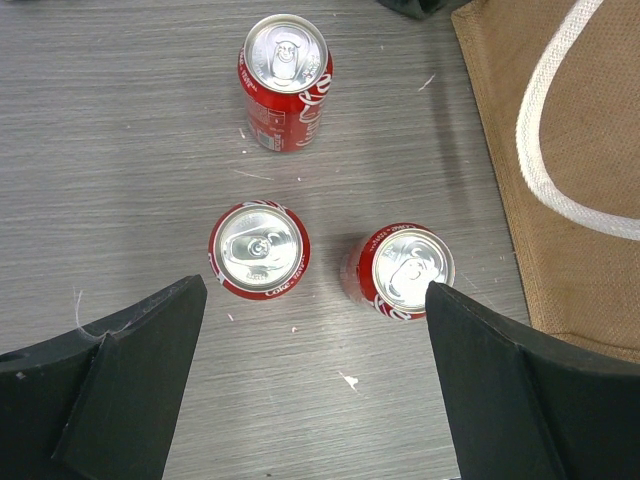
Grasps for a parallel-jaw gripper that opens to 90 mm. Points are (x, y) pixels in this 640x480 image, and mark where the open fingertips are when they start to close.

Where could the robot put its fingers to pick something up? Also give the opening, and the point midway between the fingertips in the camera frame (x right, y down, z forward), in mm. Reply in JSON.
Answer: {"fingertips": [[210, 291], [310, 212]], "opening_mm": 86, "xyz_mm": [-40, 6, 268]}

